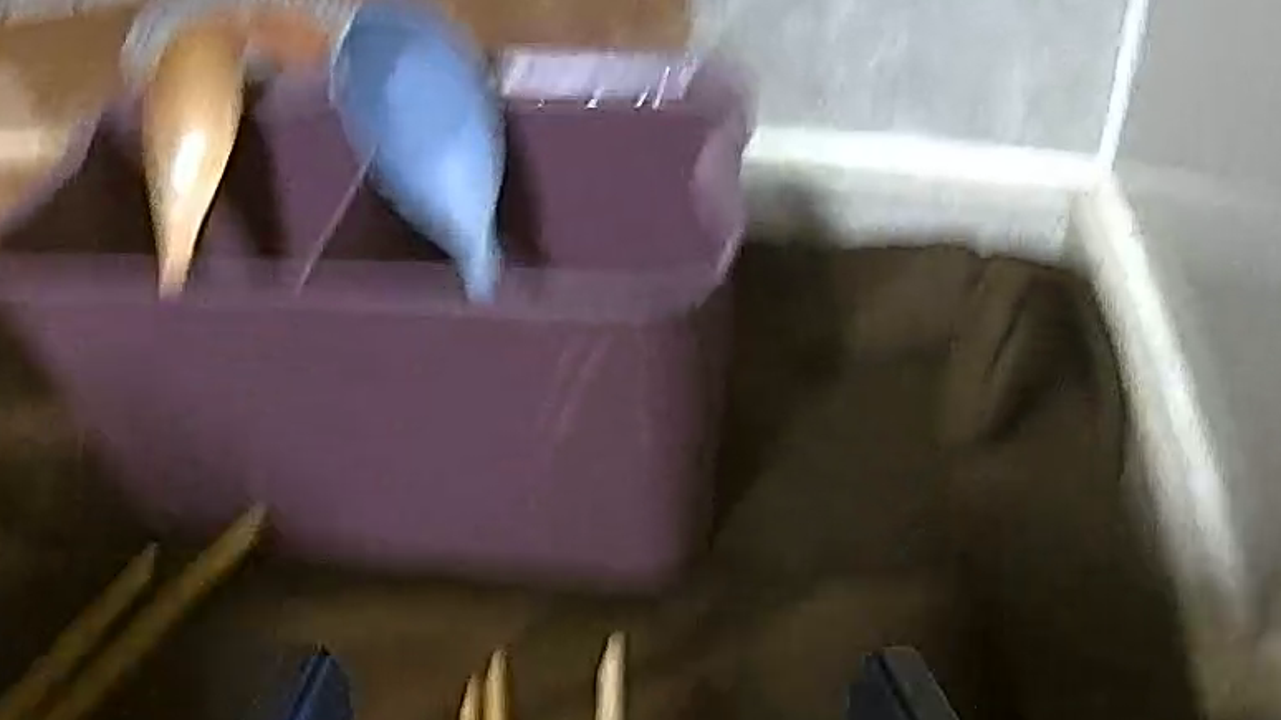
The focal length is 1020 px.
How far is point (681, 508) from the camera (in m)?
0.25
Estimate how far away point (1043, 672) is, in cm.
20.9
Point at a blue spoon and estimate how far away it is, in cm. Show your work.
Pixel: (416, 103)
Edge pixels: (367, 177), (502, 117)
Size in pixels = √((502 - 367)² + (177 - 117)²) = 148 px
True size ≈ 3.9 cm
Depth = focal length × true size / size in pixels = 1020 × 3.9 / 148 = 26.9 cm
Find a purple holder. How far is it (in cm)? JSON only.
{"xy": [323, 373], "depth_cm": 22.7}
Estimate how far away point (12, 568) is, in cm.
28.0
